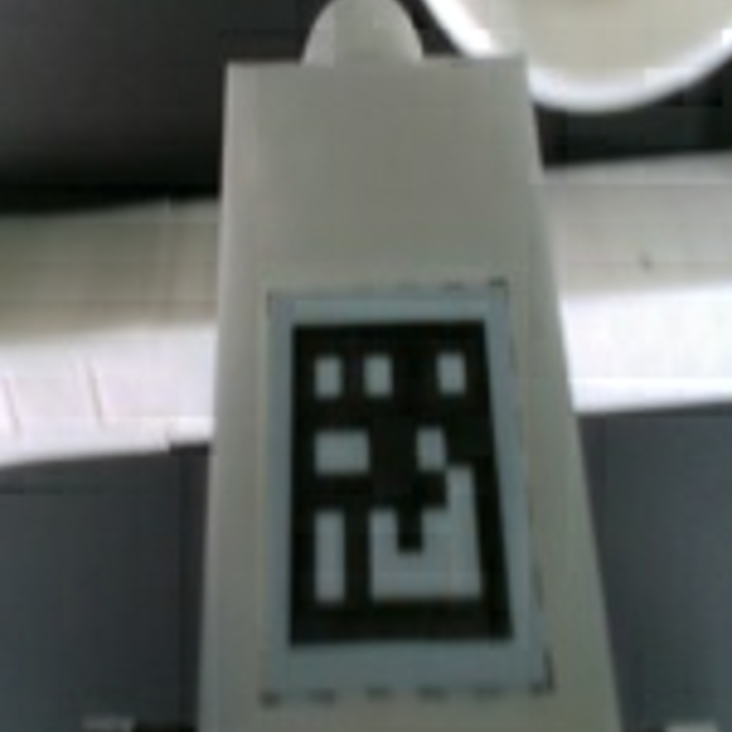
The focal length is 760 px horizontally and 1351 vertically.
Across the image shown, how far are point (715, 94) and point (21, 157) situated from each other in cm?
17.1

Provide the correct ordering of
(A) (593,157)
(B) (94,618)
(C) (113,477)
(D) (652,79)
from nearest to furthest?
(D) (652,79) < (A) (593,157) < (C) (113,477) < (B) (94,618)

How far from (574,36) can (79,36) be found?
112 millimetres

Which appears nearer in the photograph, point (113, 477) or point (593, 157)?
point (593, 157)

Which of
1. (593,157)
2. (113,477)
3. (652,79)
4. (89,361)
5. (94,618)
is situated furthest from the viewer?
(94,618)

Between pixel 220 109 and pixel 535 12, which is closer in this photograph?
pixel 535 12

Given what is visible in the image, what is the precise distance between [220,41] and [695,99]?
0.377ft

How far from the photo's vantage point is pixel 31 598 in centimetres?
25.3

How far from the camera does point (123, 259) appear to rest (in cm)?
18.5

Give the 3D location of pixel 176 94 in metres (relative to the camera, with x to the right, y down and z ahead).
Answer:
(-0.046, -0.037, 0.185)

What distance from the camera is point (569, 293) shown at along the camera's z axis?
17.3 cm

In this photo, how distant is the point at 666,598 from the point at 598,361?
105 mm

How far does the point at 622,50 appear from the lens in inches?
6.12

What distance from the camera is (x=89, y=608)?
25.6cm

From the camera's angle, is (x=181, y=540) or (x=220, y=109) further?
(x=181, y=540)

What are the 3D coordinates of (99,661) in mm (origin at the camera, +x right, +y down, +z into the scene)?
(-94, 58, 267)

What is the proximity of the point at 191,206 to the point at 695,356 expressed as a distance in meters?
0.12

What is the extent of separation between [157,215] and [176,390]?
30 millimetres

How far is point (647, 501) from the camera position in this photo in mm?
244

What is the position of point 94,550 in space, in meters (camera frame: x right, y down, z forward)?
(-0.088, 0.033, 0.245)

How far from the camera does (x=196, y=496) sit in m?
0.24

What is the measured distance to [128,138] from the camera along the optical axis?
189mm

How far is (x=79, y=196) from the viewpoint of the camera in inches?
7.65
